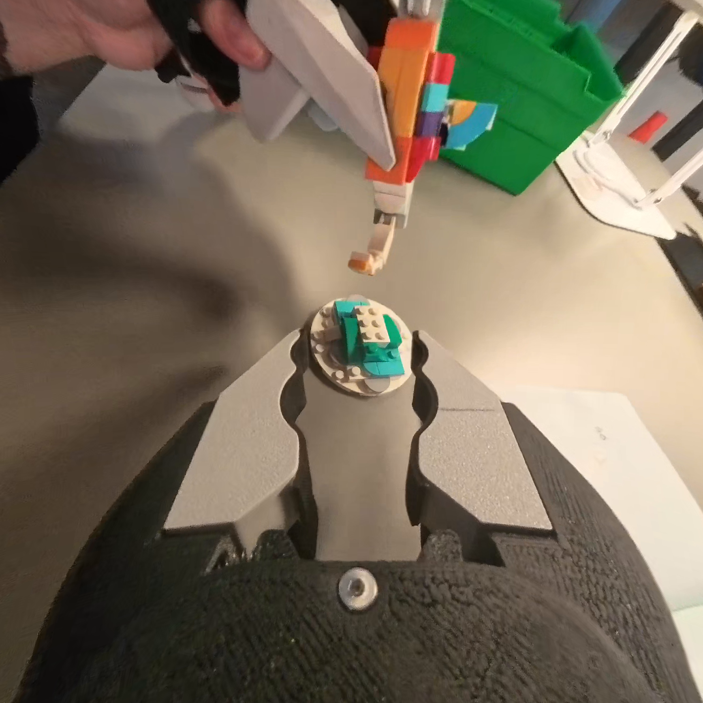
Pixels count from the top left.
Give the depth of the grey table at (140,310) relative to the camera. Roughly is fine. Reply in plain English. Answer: Depth: 16cm.
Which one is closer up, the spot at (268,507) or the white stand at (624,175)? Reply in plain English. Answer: The spot at (268,507) is the nearer one.
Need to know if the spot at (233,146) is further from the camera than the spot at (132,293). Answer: yes
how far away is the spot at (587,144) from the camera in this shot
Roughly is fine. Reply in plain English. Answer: Looks like 48cm.
